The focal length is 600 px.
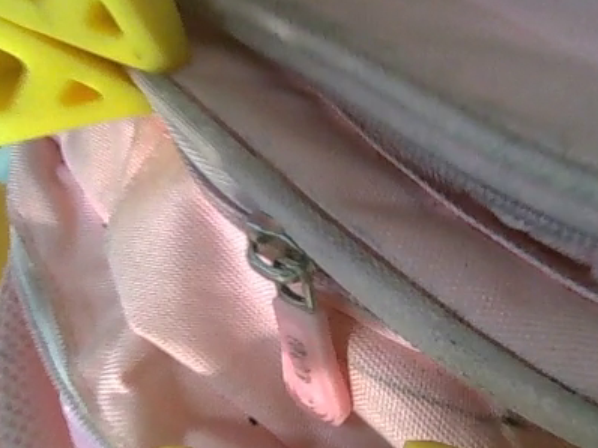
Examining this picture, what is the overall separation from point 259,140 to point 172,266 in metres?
0.032

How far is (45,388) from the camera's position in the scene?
5.80 inches

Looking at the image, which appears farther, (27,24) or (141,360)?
(141,360)

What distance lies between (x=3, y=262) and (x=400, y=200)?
283 millimetres

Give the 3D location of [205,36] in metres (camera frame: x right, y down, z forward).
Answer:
(-0.018, -0.036, 0.116)

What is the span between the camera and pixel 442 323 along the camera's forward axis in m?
0.090

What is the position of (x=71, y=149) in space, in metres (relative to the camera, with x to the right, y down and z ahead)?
(-0.061, -0.020, 0.159)

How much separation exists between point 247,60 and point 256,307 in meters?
0.047

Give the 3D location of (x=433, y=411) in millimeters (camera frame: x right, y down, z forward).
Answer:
(23, 33, 102)

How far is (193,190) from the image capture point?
0.373 ft

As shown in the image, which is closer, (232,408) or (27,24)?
(27,24)

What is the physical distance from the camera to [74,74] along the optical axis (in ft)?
0.332

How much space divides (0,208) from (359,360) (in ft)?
0.977

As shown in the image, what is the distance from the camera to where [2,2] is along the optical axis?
92 mm

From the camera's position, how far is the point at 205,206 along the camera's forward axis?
0.370 feet

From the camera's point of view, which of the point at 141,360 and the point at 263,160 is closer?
the point at 263,160

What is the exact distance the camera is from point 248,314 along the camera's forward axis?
115mm

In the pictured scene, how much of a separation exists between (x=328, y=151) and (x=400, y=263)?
23mm

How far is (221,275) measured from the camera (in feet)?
0.376

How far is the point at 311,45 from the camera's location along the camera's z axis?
4.15 inches
